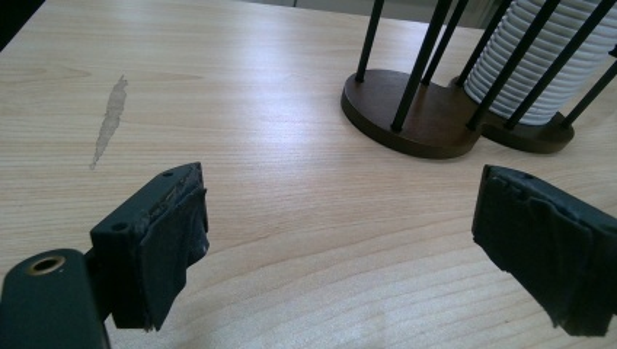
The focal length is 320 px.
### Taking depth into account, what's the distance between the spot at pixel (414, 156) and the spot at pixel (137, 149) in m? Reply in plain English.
My estimate is 0.167 m.

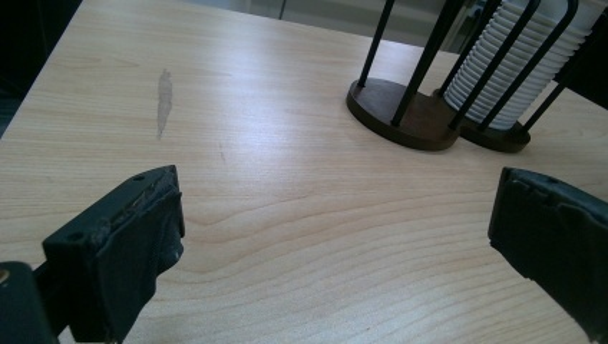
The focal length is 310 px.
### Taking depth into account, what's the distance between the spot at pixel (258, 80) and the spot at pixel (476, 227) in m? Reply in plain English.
My estimate is 0.204 m.

